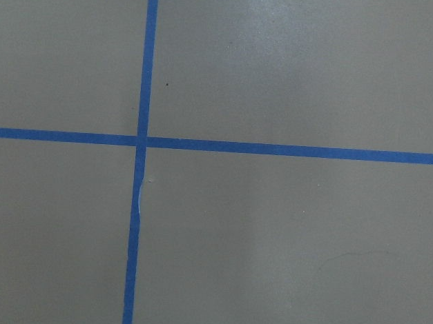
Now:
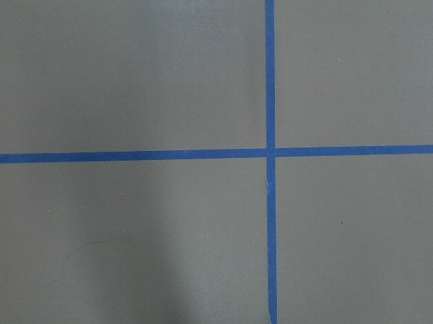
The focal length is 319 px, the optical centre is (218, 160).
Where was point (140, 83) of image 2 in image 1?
[417, 75]
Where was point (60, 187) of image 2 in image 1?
[317, 185]
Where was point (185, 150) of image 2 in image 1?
out of view
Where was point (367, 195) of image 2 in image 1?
out of view
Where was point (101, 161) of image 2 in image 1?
[366, 161]
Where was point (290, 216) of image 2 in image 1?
out of view
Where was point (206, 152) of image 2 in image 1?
out of view
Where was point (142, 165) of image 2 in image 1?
[412, 169]
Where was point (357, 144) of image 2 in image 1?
out of view
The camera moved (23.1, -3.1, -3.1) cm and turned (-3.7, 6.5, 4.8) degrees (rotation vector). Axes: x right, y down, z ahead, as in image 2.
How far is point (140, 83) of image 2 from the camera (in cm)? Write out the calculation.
Match in image 1: (417, 75)
Lens distortion: small
Without the rotation = (417, 75) rotated by (3.7, -6.5, -4.8) degrees = (365, 44)
Shift in x = 365 - 140 = 225 px
Pixels from centre = 365 - 218 = 147 px
Depth = (focal length * move right - pixels from centre * move ahead) / shift = (319 * 23.1 - 147 * (-3.1)) / 225 = (7368.9 - (-455.7)) / 225 = 7824.6 / 225 = 34.8 cm
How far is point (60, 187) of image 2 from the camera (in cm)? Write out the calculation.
Match in image 1: (317, 185)
Lens distortion: small
Without the rotation = (317, 185) rotated by (3.7, -6.5, -4.8) degrees = (279, 157)
Shift in x = 279 - 60 = 219 px
Pixels from centre = 279 - 218 = 61 px
Depth = (focal length * move right - pixels from centre * move ahead) / shift = (319 * 23.1 - 61 * (-3.1)) / 219 = (7368.9 - (-189.1)) / 219 = 7558 / 219 = 34.5 cm
